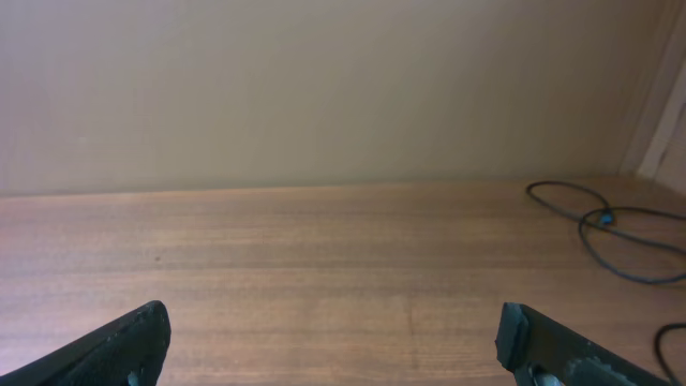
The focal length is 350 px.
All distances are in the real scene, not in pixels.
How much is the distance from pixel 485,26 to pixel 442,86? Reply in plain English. The actual distance between pixel 485,26 and pixel 442,86 is close to 108 mm.
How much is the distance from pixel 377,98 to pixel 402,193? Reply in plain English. The actual distance between pixel 377,98 and pixel 402,193 is close to 168 mm.
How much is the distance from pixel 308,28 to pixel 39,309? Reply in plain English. The actual distance between pixel 308,28 and pixel 39,309 is close to 504 mm.
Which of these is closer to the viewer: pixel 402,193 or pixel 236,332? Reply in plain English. Measured from the camera, the closer of pixel 402,193 and pixel 236,332 is pixel 236,332.
